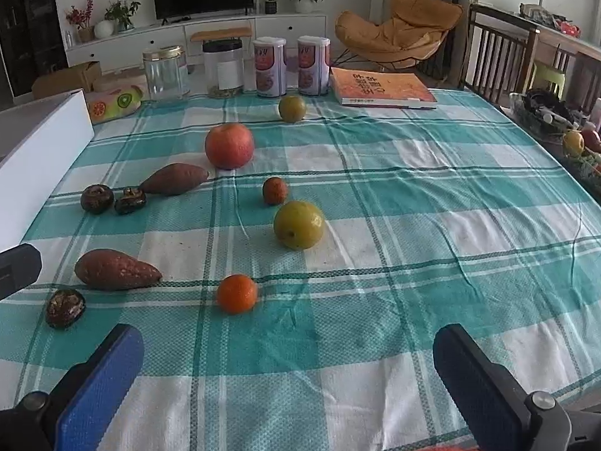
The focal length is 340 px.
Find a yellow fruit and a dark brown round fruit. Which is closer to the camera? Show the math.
Yellow fruit: pixel (298, 224), depth ≈ 33.1 cm
Dark brown round fruit: pixel (66, 305), depth ≈ 27.1 cm
Compare the depths: 27.1 < 33.1
Closer: dark brown round fruit
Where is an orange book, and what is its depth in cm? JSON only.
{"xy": [353, 86], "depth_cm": 65.1}
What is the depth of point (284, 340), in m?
0.274
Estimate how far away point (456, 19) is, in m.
1.787
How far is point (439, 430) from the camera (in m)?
0.207
